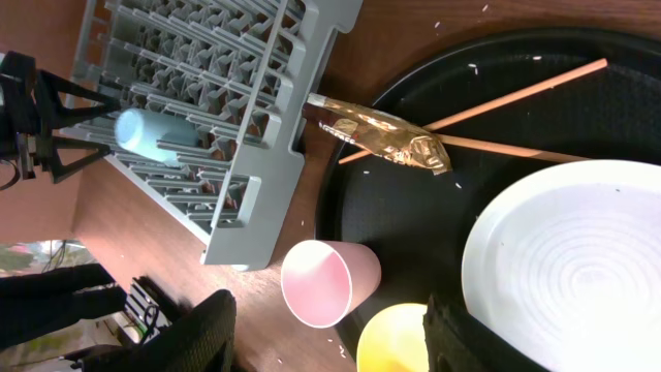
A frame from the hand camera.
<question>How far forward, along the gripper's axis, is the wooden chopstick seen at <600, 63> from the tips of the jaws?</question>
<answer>198 mm</answer>
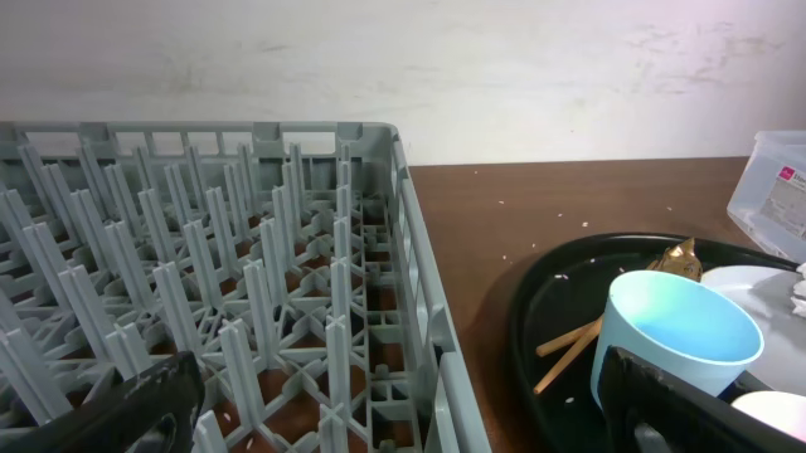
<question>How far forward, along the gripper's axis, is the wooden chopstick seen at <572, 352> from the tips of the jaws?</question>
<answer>170 mm</answer>
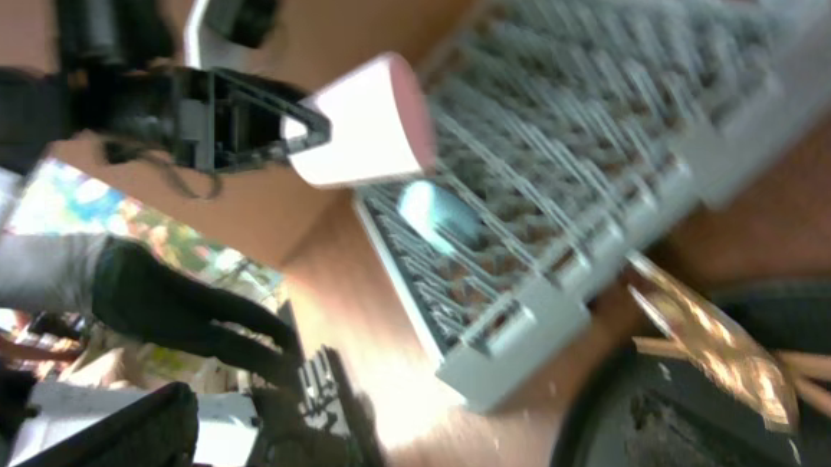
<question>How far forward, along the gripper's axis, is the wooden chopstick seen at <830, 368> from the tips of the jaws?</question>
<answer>189 mm</answer>
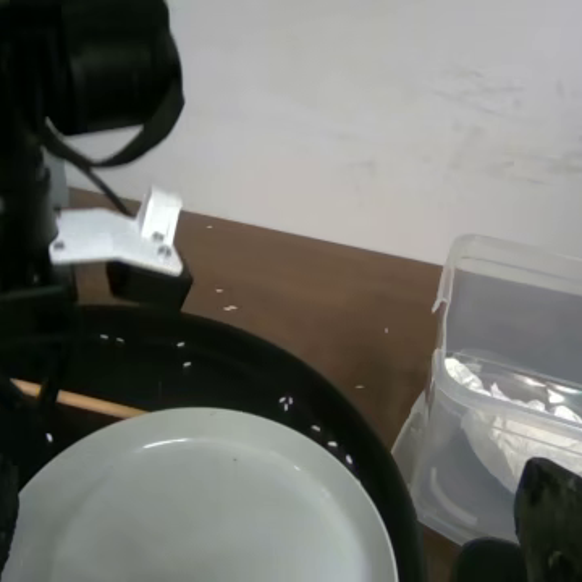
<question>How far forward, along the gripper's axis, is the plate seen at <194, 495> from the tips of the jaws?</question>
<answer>142 mm</answer>
